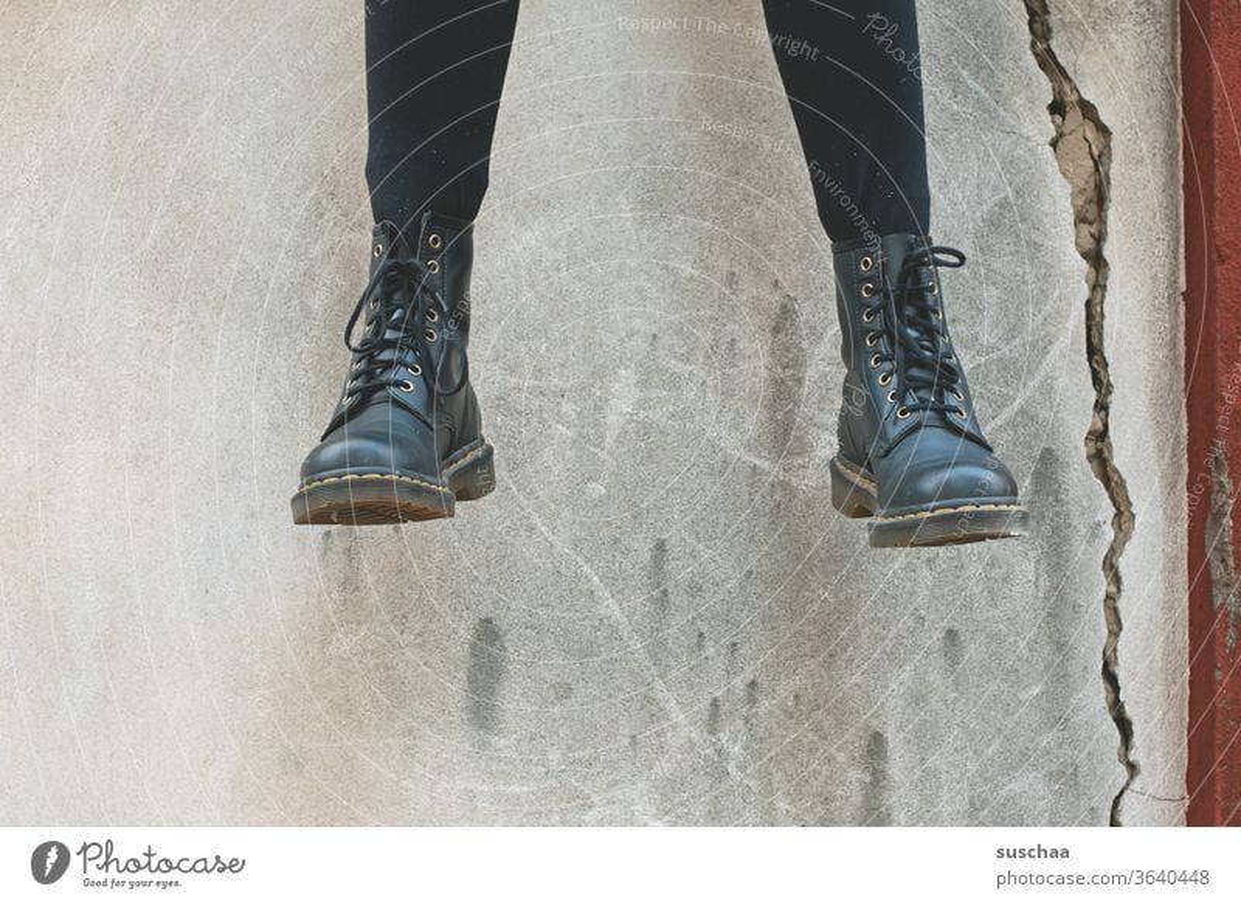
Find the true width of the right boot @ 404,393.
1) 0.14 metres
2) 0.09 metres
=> 2
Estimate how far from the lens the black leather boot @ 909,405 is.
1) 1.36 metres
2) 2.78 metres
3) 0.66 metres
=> 1
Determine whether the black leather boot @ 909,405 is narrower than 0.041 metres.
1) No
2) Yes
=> 1
